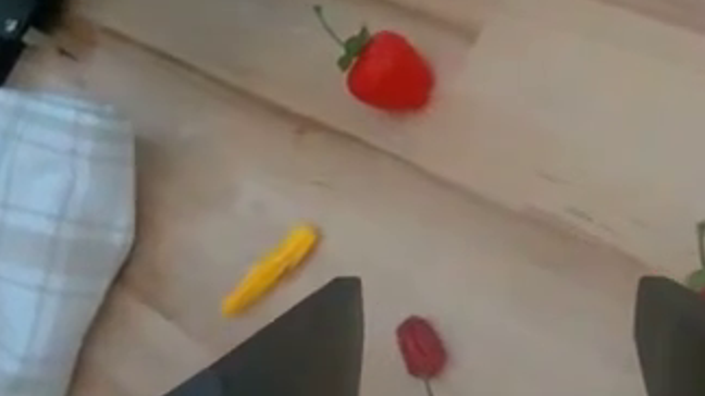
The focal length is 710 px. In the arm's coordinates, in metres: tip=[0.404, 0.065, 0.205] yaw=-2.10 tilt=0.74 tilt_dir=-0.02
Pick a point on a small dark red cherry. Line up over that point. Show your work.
Small dark red cherry: pixel (421, 351)
Where the gripper would land: (673, 344)
Gap right in the image ≈ -0.111 m
Gap up in the image ≈ -0.001 m
Image right, in the arm's axes = (cos(yaw), sin(yaw)) = (cos(-2.10), sin(-2.10)) = (-0.505, -0.863)
Image up, in the arm's axes = (-sin(yaw), cos(yaw)) = (0.863, -0.505)
Move = gap right × image right + gap up × image up = -0.111 × (-0.505, -0.863) + (-0.001) × (0.863, -0.505) = (0.055, 0.096) m
New position = tip + move = (0.404, 0.065) + (0.055, 0.096) = (0.459, 0.161) m
Distance to move = √(0.055² + 0.096²) = 0.111 m
Lined up to begin with (within 0.02 m)? 0.111 ≥ 0.02, so no
